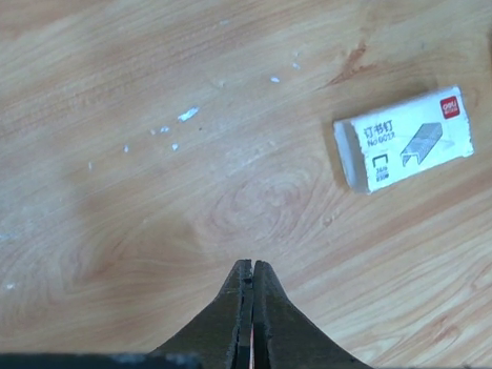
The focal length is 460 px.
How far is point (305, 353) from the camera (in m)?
0.078
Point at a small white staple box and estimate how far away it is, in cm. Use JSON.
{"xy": [410, 136], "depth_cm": 18.7}
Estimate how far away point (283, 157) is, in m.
0.190
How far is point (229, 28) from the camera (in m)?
0.175
